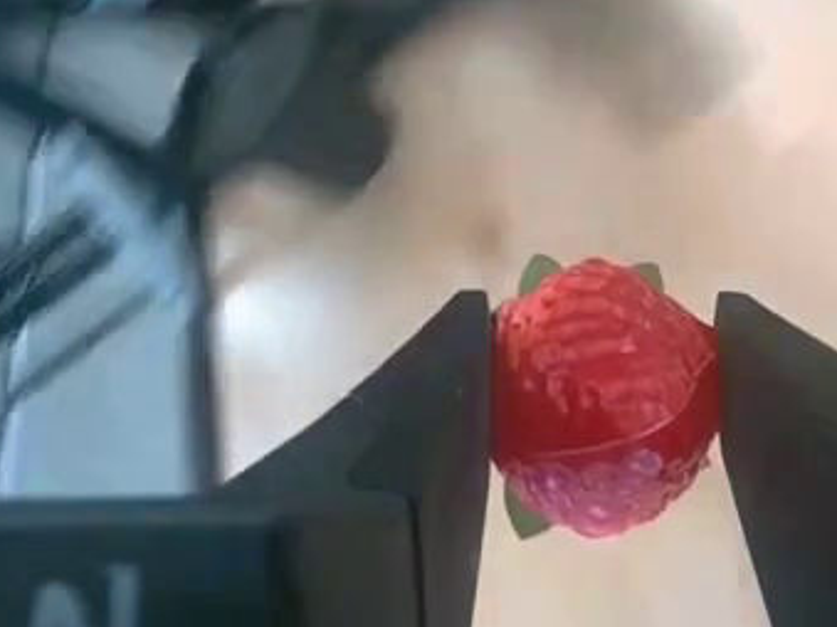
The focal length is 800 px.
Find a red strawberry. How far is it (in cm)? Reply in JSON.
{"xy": [603, 369], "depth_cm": 9.4}
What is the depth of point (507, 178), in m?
0.475
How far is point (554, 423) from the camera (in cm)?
9.3
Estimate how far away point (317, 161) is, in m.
0.504
